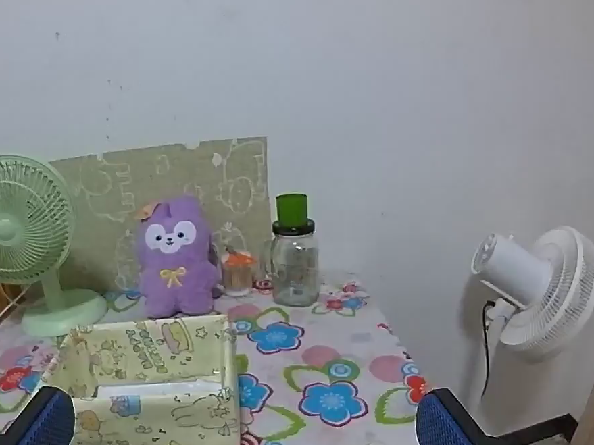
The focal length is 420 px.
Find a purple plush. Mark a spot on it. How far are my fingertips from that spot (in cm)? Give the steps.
Where the fingertips would meet: pixel (247, 387), depth ≈ 12.9 cm
Purple plush: pixel (175, 258), depth ≈ 70.1 cm
Ahead = object depth − fingertip depth = 70.1 − 12.9 = 57.2 cm
Right of the fingertips ≈ -11.7 cm
Down from the fingertips ≈ -6.0 cm
Distance = √(ahead² + right² + down²) = √(57.2² + (-11.7)² + (-6.0)²) = 58.7 cm
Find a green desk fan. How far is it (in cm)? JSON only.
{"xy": [19, 242], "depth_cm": 57.0}
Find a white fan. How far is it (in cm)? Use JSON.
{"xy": [540, 286], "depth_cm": 65.1}
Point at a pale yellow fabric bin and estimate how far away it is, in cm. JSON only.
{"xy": [155, 398], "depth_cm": 34.7}
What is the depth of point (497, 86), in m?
0.706
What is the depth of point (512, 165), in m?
0.768
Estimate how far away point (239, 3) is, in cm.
65.1
